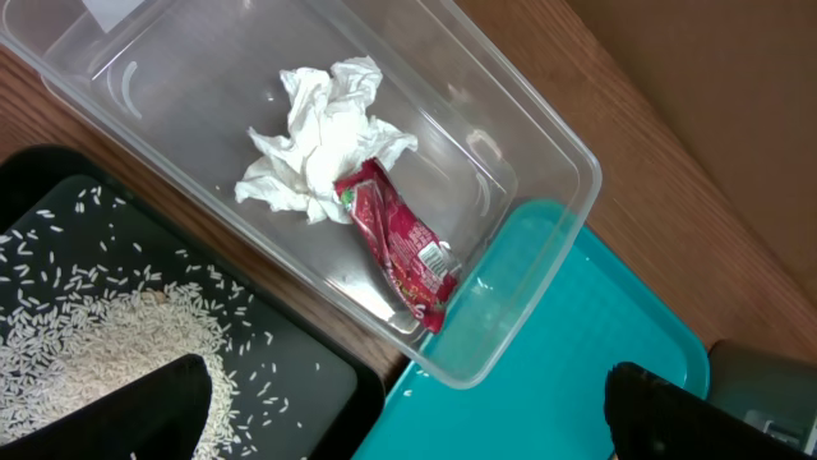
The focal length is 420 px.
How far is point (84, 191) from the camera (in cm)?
26.7
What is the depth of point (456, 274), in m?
0.350
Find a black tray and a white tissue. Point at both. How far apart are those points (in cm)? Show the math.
Black tray: at (333, 394), depth ≈ 31.6 cm
White tissue: at (336, 138), depth ≈ 27.5 cm
Offset in the image plane ≈ 18.6 cm
Depth offset = 31.6 - 27.5 = 4.1 cm
Distance = sqrt(offset in the image plane^2 + depth offset^2) = sqrt(18.6^2 + 4.1^2) = 19.0 cm
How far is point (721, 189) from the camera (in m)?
0.492
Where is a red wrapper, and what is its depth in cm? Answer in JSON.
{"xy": [415, 260], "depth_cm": 32.3}
